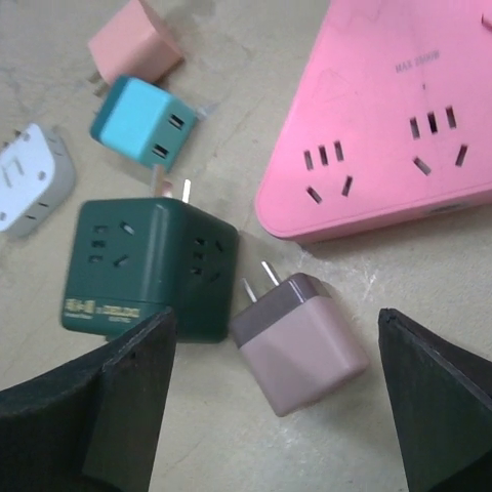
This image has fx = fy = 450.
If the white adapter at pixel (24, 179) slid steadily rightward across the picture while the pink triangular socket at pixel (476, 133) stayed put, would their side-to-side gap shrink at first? Yes.
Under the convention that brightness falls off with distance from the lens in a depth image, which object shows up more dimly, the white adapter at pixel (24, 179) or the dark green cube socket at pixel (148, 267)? The white adapter.
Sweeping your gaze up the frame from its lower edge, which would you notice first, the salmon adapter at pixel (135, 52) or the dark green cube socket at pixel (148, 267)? The dark green cube socket.
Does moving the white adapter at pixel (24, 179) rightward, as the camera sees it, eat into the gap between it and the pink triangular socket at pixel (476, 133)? Yes.
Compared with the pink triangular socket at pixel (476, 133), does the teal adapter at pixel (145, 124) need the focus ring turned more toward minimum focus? No.
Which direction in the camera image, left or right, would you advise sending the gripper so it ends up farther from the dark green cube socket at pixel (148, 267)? Right.
